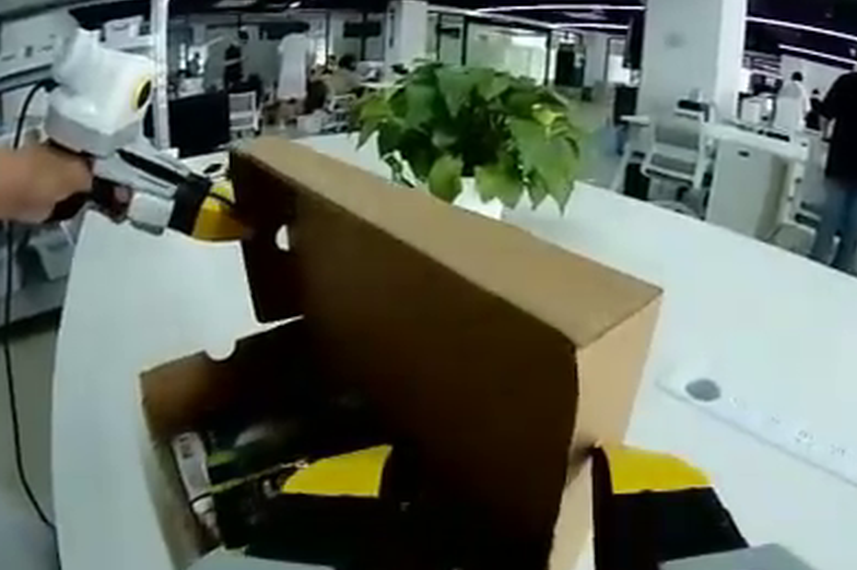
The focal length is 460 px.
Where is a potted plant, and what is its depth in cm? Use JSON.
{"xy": [488, 136], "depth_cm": 63.5}
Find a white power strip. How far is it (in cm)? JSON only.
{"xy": [785, 431], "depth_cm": 37.1}
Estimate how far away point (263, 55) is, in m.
5.57
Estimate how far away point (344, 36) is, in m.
5.89
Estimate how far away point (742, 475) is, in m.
0.33
